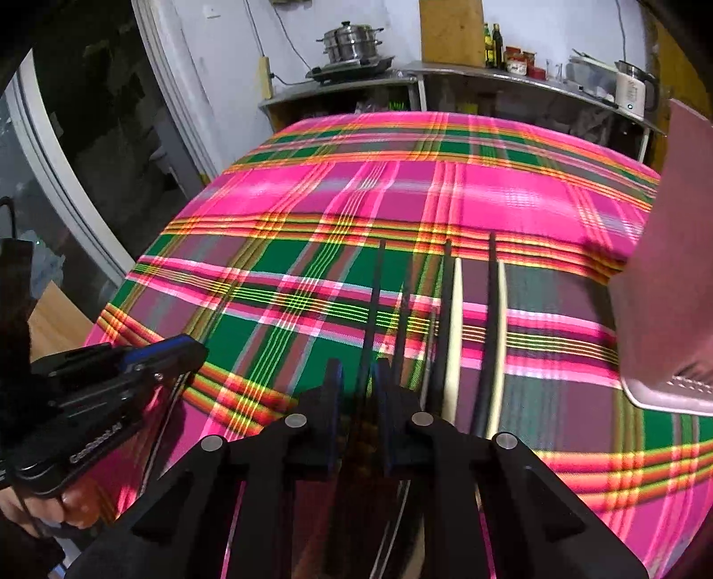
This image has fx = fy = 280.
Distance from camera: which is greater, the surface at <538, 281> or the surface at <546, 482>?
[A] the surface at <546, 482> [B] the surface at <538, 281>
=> [B] the surface at <538, 281>
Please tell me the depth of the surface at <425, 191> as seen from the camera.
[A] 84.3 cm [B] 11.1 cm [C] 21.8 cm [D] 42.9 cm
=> [C] 21.8 cm
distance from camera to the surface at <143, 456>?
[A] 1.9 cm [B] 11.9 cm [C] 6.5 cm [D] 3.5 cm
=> [B] 11.9 cm
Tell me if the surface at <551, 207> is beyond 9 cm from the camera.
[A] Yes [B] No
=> [A] Yes
